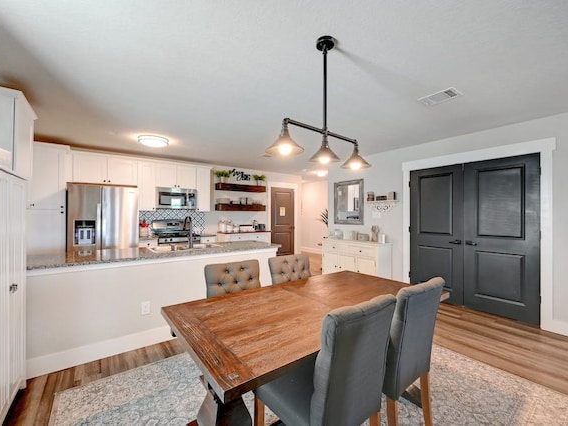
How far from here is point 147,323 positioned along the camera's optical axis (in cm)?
274

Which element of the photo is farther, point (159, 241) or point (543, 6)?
point (159, 241)

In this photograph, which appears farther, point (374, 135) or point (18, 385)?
point (374, 135)

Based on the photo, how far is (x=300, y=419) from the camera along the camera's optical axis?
1.17m

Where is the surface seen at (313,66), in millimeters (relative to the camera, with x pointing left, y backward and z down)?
(-223, -2059, -1105)

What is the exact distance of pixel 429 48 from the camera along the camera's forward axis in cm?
184

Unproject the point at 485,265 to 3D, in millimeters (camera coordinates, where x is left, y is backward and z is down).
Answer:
(-2655, -3620, 692)

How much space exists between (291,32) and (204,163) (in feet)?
14.9

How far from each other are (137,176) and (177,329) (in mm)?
4177

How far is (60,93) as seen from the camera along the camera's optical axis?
2.49 metres

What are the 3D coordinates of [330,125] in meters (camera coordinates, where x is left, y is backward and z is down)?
(-0.58, -3.39, -1.08)

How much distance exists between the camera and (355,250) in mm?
4736

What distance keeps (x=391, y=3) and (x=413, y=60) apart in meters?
0.65

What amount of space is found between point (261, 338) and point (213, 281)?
873 mm

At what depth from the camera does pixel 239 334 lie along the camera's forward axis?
134 cm

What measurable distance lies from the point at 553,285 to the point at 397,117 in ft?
8.49

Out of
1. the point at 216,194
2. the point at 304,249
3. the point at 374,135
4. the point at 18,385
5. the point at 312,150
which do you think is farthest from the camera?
the point at 304,249

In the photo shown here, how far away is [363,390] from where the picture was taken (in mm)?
1230

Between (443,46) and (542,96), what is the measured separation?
158 centimetres

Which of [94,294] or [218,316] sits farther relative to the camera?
[94,294]

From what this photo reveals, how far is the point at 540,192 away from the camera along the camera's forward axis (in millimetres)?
3180

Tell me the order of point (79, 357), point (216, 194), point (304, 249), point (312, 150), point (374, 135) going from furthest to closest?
point (304, 249), point (216, 194), point (312, 150), point (374, 135), point (79, 357)

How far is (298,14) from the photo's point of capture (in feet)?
4.98
